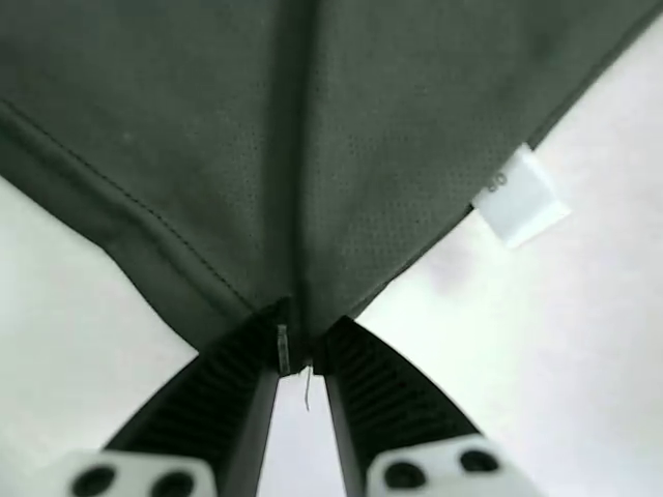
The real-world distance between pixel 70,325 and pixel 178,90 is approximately 8.2 centimeters.
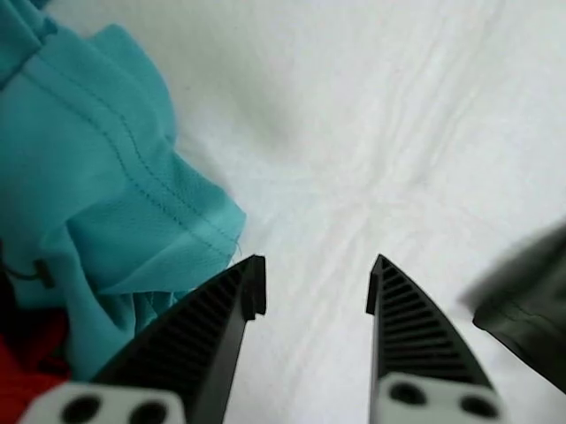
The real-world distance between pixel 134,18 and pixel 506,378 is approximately 23.6 centimeters.
